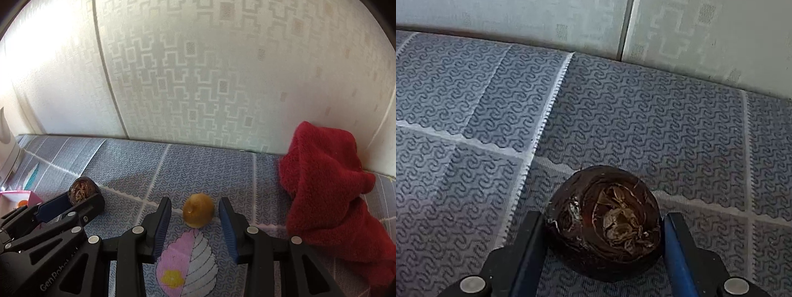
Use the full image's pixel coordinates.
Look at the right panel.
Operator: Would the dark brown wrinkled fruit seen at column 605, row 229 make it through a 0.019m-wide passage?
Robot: no
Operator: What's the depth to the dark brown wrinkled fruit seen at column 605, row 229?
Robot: 0.106m.
